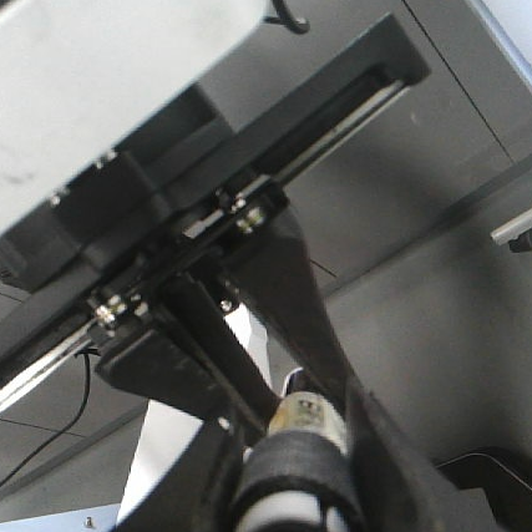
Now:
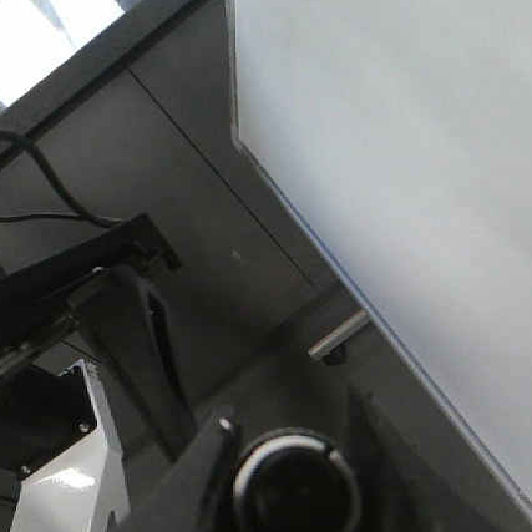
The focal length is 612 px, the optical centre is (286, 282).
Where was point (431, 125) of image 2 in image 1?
out of view
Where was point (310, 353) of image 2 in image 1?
[494, 235]
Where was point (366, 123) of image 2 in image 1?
out of view
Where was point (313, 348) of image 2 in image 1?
[498, 229]
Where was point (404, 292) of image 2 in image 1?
out of view
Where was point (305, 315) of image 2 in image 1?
[493, 191]
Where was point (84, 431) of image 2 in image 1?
[227, 307]
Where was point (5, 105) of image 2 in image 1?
out of view
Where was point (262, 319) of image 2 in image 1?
[439, 192]
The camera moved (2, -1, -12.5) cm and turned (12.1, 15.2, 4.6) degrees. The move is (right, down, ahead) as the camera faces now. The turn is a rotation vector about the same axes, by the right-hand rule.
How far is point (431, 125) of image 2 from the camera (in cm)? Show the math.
In image 1: out of view, so can't triangulate
Depth ≈ 42.7 cm
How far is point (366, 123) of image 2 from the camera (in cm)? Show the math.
In image 1: out of view, so can't triangulate
Depth ≈ 49.7 cm
